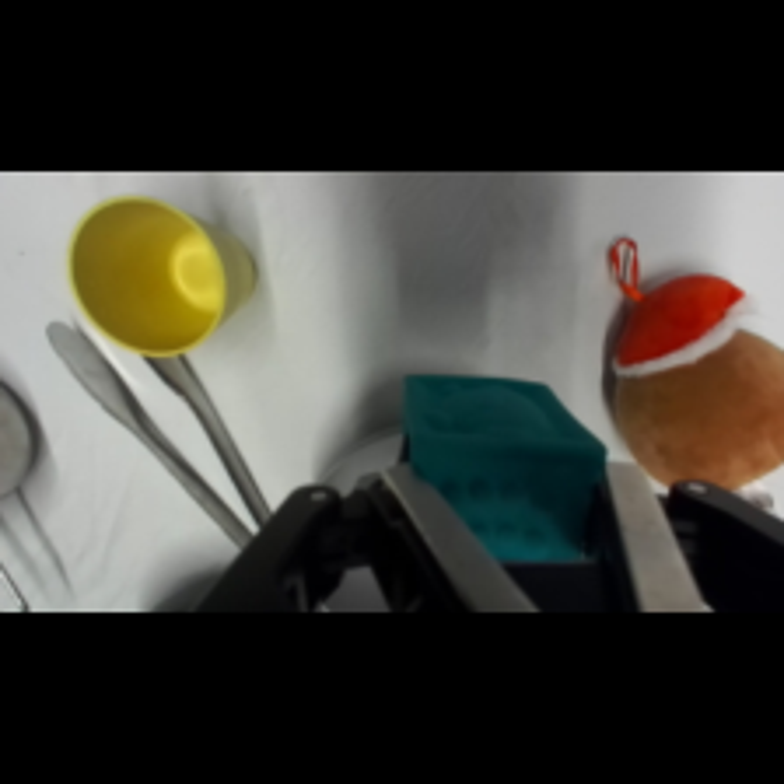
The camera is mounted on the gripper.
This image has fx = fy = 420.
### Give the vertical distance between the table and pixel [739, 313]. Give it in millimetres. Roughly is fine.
roughly 42mm

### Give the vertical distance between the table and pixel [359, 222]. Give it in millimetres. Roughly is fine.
roughly 0mm

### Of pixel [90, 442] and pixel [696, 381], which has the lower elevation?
pixel [90, 442]

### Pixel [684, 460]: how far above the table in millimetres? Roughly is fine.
roughly 65mm

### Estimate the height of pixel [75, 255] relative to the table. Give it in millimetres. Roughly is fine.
roughly 75mm

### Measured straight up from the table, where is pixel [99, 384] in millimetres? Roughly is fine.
roughly 21mm

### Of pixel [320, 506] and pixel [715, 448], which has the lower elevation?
pixel [715, 448]

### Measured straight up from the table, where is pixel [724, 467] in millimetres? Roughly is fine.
roughly 74mm

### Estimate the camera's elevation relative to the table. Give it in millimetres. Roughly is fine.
roughly 297mm

